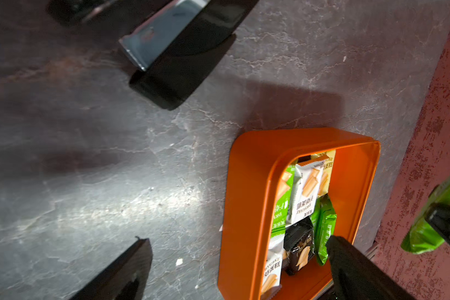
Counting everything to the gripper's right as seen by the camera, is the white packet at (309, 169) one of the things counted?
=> yes
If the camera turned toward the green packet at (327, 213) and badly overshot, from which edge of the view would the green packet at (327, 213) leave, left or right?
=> left
